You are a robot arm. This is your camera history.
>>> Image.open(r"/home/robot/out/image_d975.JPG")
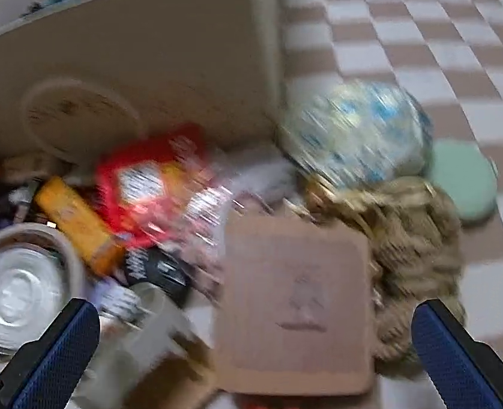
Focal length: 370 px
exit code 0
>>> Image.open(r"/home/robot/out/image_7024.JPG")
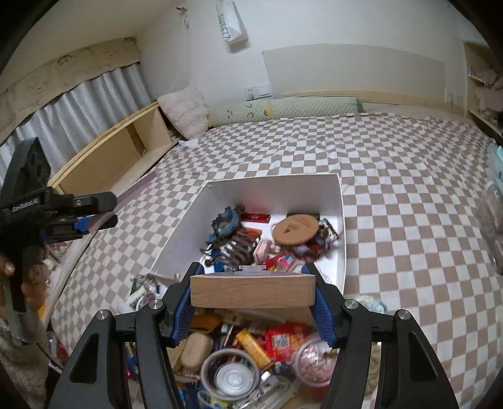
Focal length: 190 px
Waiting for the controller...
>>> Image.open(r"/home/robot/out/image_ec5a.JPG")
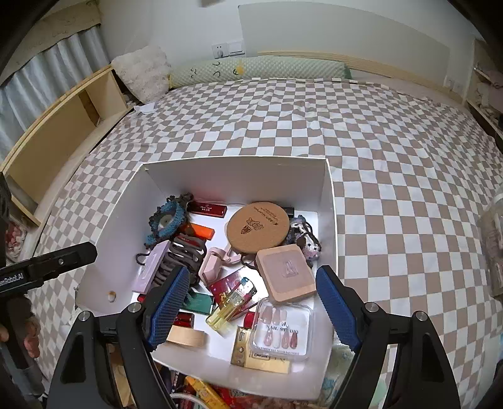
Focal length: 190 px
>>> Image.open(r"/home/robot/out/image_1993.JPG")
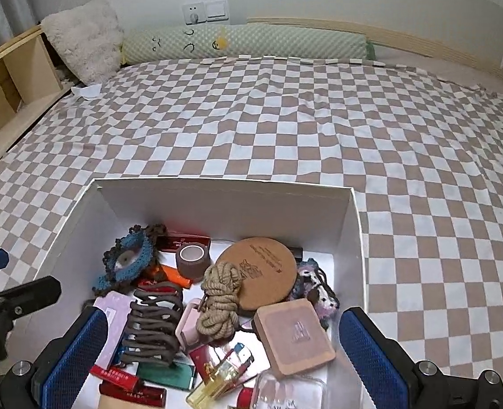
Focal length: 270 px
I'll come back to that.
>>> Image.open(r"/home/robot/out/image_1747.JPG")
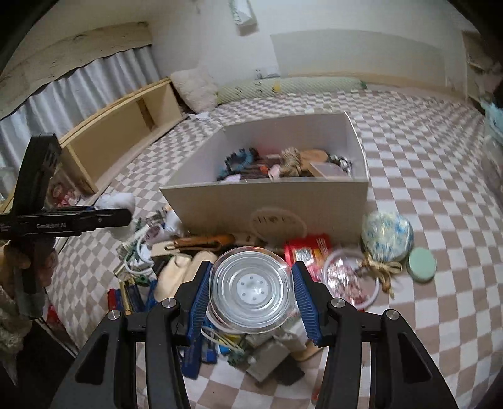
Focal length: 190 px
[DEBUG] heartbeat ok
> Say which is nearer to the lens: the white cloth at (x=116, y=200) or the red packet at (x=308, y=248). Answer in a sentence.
In the comparison between the white cloth at (x=116, y=200) and the red packet at (x=308, y=248), the closer to the camera is the white cloth.
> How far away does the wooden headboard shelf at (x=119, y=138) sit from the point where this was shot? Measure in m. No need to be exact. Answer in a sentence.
The distance from the camera to the wooden headboard shelf at (x=119, y=138) is 0.87 m.
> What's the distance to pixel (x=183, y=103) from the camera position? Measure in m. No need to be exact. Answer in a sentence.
Seen from the camera, pixel (x=183, y=103) lies at a depth of 1.01 m.
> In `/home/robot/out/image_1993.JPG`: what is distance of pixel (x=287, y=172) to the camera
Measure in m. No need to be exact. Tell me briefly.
Measured from the camera, pixel (x=287, y=172) is 0.44 m away.
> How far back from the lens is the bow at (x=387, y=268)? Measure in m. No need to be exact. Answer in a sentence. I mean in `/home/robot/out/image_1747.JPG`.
The camera sees the bow at (x=387, y=268) at a depth of 0.19 m.
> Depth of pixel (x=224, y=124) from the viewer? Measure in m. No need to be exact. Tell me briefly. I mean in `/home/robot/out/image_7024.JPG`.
The distance between the lens and pixel (x=224, y=124) is 1.07 m.
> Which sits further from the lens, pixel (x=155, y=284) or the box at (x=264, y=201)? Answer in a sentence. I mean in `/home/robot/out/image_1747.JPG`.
Seen from the camera, of the box at (x=264, y=201) and pixel (x=155, y=284) the further one is pixel (x=155, y=284).
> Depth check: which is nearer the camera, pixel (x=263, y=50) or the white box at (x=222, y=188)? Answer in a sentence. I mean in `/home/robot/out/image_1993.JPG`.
Of pixel (x=263, y=50) and the white box at (x=222, y=188), the shallower in depth is the white box at (x=222, y=188).
